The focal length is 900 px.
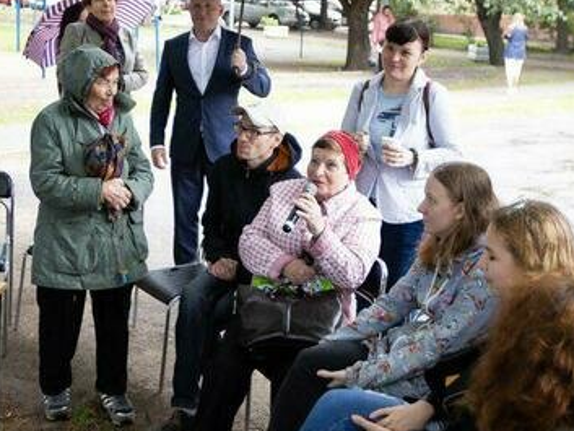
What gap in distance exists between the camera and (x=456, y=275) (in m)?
3.17

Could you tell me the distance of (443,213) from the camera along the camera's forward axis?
3.21m

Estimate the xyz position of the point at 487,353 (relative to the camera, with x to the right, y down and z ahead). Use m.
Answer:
(0.48, 0.33, 2.18)

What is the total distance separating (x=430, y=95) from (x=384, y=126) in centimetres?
27

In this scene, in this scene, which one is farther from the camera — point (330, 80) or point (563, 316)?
point (330, 80)

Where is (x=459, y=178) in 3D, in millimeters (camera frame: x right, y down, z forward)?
(606, -133, 3202)

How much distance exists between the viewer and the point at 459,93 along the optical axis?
18933mm

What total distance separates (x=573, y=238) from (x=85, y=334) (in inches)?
133

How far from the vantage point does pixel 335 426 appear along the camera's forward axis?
278cm

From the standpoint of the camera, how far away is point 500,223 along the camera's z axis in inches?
106

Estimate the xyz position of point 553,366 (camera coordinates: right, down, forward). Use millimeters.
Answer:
(589, 334, 2036)

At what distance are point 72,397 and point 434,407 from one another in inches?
85.8

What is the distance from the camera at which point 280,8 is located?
36763 mm

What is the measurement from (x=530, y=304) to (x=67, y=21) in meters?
4.45

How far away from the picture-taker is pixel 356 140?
4.13 meters

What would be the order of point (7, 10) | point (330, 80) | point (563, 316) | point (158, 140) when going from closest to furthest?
point (563, 316) < point (158, 140) < point (330, 80) < point (7, 10)

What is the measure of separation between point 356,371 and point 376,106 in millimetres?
1768

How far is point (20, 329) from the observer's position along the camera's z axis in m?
5.22

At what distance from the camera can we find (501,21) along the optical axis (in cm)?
2783

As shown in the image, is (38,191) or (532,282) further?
(38,191)

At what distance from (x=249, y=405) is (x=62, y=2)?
321 cm

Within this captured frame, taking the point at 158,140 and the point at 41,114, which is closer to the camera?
the point at 41,114

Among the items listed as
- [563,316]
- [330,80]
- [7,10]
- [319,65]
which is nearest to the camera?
[563,316]
